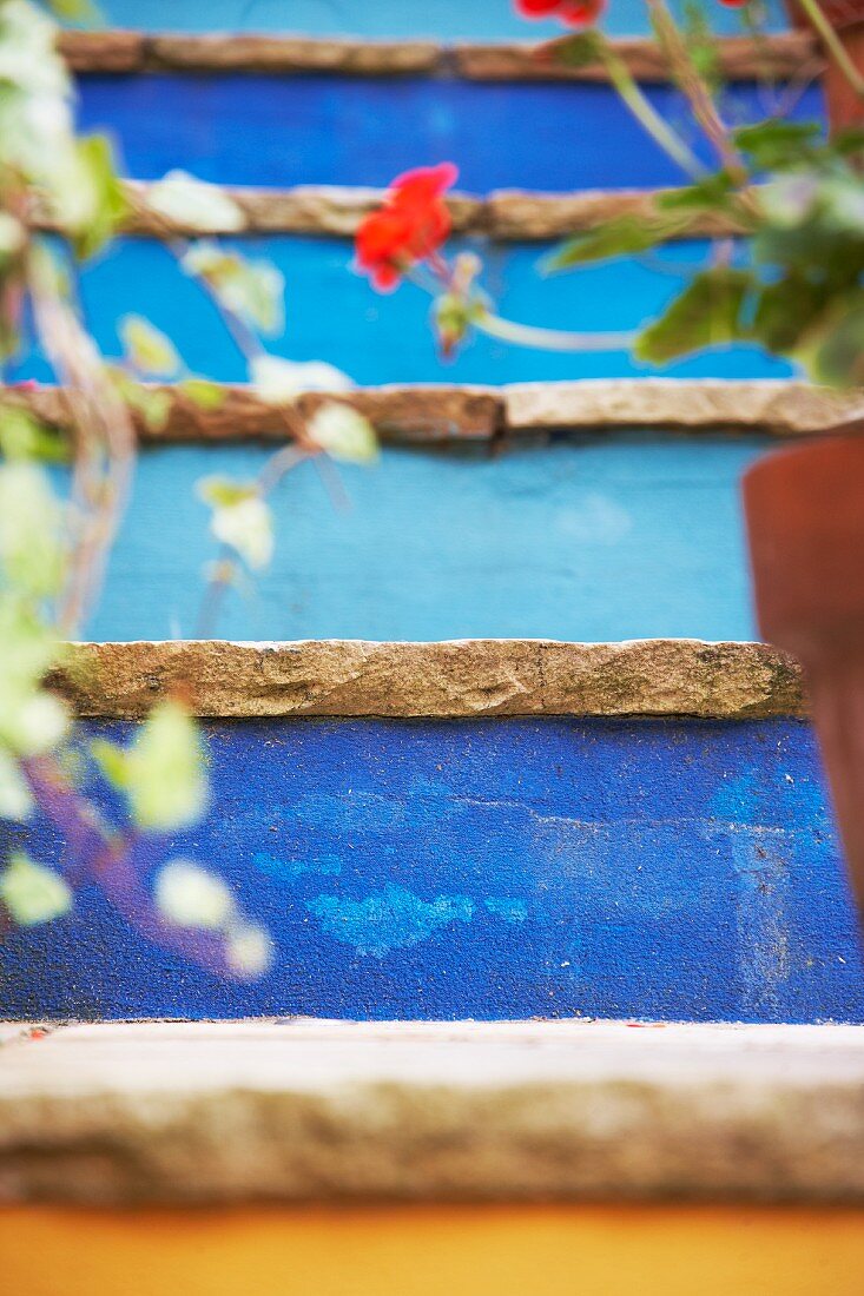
Query: Could you estimate how far the plant stem at (549, 336) is from the camera (cm)?
Result: 86.0
Query: What's the distance between the green leaf at (617, 240) and the plant stem at (549, 336) (cm)?
Result: 10.1
